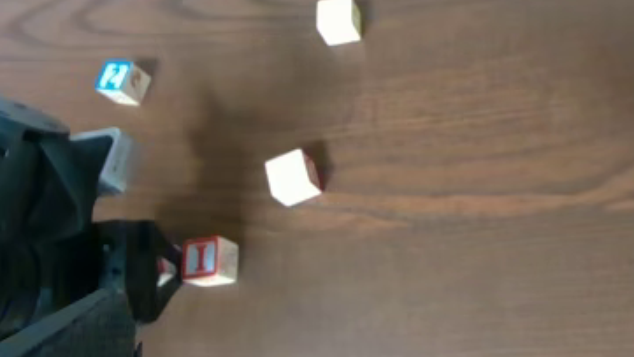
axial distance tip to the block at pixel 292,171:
30.7 cm
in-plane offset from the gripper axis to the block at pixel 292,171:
left by 8.6 cm, down by 14.3 cm
